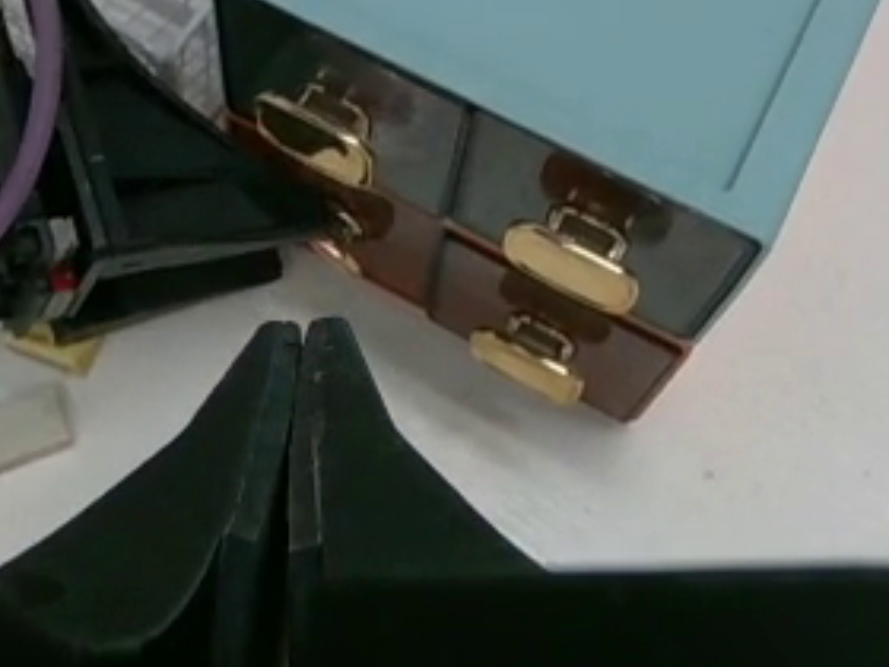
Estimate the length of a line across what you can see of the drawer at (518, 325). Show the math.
True size ≈ 8.0 cm
Edge pixels: (432, 285), (656, 390)
Size in the image = sqrt((656 - 432)^2 + (390 - 285)^2) = 247 px
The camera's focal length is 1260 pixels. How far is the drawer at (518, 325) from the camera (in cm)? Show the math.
Distance from the camera = focal length * true size / size in the image = 1260 * 8.0 / 247 = 40.8 cm
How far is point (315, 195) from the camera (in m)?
0.397
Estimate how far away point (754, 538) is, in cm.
41.9
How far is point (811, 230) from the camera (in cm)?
47.7
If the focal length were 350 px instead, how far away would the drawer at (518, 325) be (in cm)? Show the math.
Distance from the camera = focal length * true size / size in the image = 350 * 8.0 / 247 = 11.3 cm
